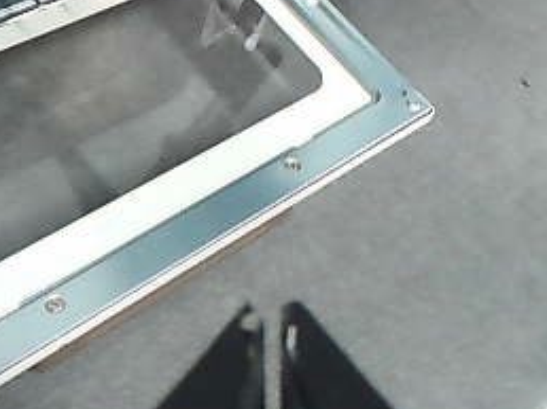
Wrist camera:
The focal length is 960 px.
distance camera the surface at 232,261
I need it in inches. 17.1 in.
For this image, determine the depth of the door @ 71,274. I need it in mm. 364 mm.
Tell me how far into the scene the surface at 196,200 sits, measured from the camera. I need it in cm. 39.7 cm.
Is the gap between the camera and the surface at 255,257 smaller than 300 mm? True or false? False.
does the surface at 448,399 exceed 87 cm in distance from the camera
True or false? False.
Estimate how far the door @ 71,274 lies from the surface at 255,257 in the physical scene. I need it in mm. 102 mm.
